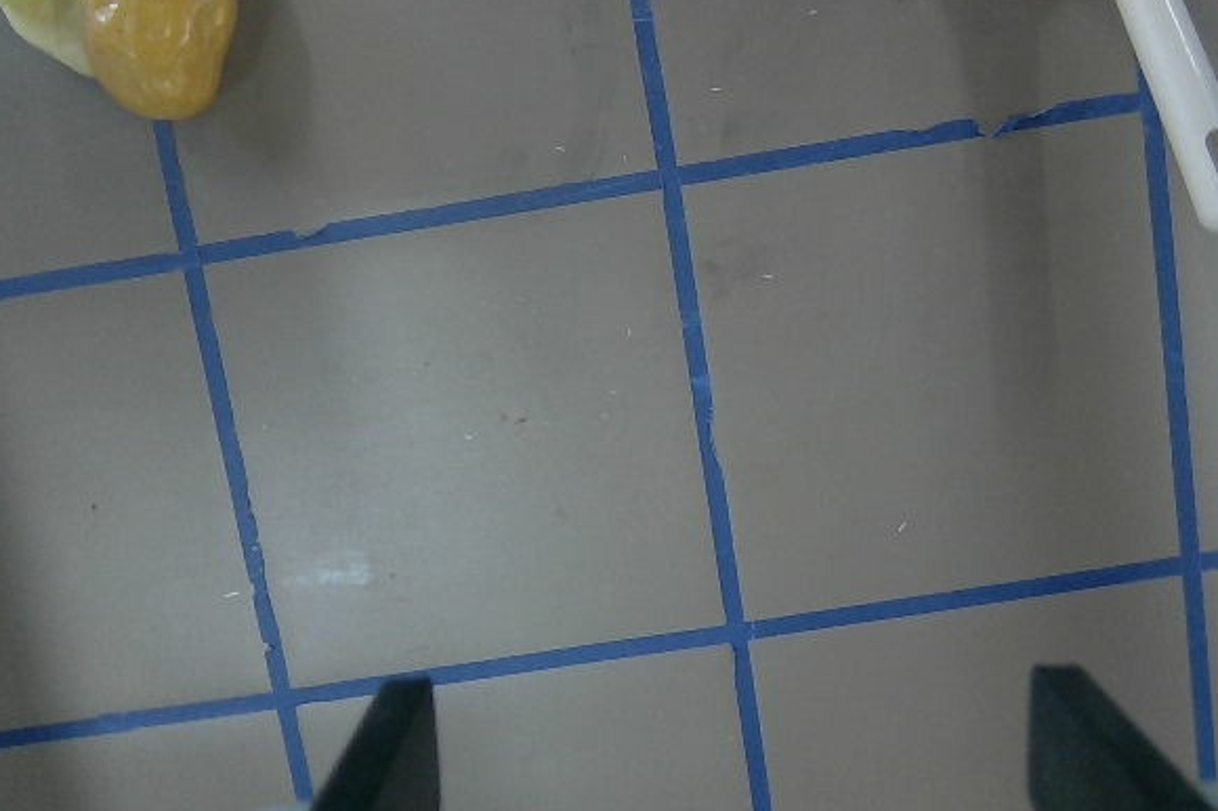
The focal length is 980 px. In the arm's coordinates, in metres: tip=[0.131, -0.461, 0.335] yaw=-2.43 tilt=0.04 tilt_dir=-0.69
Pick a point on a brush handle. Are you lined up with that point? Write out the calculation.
Brush handle: pixel (1166, 24)
Where the gripper would land: (688, 416)
Offset right in the picture ≈ 0.202 m
Offset up in the picture ≈ 0.172 m
Picture right, in the arm's axes = (cos(yaw), sin(yaw)) = (cos(-2.43), sin(-2.43)) = (-0.757, -0.653)
Picture up, in the arm's axes = (-sin(yaw), cos(yaw)) = (0.653, -0.757)
Move = offset right × picture right + offset up × picture up = 0.202 × (-0.757, -0.653) + 0.172 × (0.653, -0.757) = (-0.041, -0.262) m
Target = tip + move = (0.131, -0.461) + (-0.041, -0.262) = (0.090, -0.723) m
Length of the move = √((-0.041)² + (-0.262)²) = 0.265 m
Lined up (within 0.02 m)? 0.265 ≥ 0.02, so no
